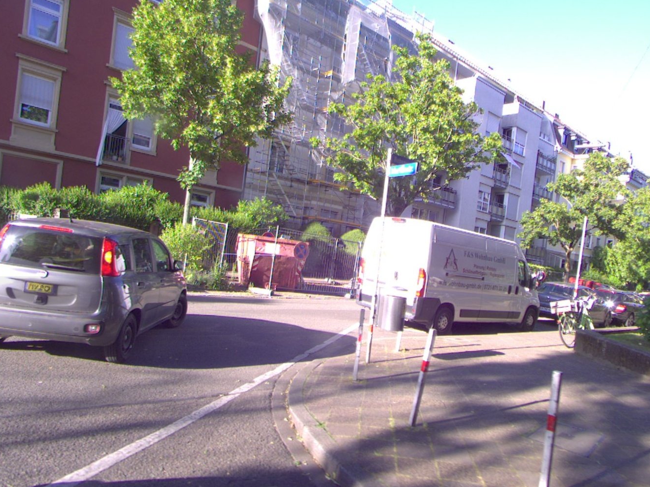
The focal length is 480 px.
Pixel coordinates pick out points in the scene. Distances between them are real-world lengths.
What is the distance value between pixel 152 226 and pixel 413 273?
12328 mm

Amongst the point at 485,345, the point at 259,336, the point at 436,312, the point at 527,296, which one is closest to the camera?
the point at 259,336

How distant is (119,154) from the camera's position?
2709 centimetres

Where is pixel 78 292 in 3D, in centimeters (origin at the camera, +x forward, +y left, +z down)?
(527, 256, 50)

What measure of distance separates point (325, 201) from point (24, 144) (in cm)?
1480

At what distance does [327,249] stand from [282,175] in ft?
19.9

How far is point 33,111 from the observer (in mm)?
25637

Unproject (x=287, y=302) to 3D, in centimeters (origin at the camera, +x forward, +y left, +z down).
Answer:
(1414, 108, 167)

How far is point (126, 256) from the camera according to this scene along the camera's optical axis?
19.1 feet

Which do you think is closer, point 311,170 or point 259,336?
point 259,336

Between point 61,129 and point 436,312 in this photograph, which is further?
point 61,129

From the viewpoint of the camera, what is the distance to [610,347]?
845 cm

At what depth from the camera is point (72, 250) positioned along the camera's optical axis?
6.49 m

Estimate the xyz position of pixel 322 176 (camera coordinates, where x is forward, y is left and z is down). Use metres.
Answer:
(28.99, 0.11, -3.81)

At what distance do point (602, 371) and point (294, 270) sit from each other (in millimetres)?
10019

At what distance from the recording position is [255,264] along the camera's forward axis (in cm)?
1558

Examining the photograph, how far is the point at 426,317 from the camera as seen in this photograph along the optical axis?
33.7 ft

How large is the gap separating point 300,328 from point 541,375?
182 inches

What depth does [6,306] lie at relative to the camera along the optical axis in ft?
17.1

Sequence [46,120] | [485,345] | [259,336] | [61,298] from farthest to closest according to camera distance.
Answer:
[46,120] → [485,345] → [259,336] → [61,298]

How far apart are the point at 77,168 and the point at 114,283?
18.6m

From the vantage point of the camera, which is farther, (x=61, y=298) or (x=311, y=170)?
(x=311, y=170)

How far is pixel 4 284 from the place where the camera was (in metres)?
5.17
